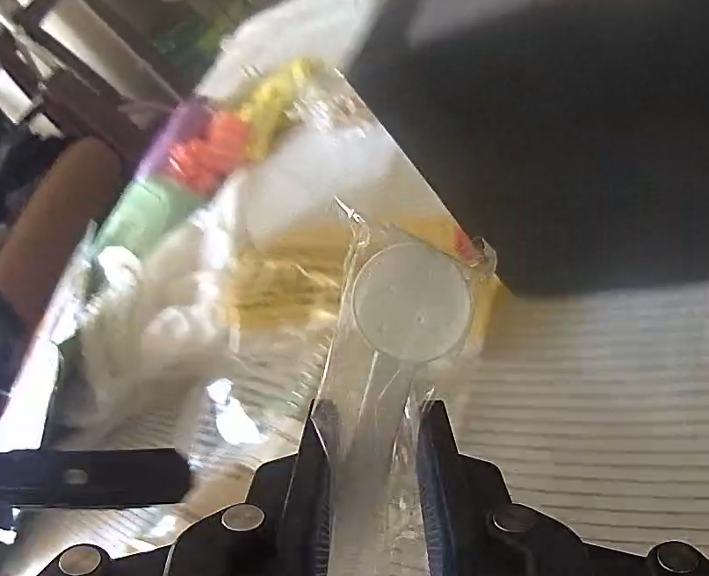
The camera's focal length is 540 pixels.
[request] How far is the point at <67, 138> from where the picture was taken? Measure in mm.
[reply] 1105 millimeters or so.
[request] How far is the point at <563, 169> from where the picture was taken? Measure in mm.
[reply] 148 millimeters or so.
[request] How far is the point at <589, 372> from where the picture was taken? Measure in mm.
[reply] 177 millimeters or so.
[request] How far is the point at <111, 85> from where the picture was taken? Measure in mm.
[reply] 1605 millimeters or so.
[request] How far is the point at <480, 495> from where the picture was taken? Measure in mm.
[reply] 82 millimeters or so.
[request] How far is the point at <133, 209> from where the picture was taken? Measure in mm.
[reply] 449 millimeters or so.
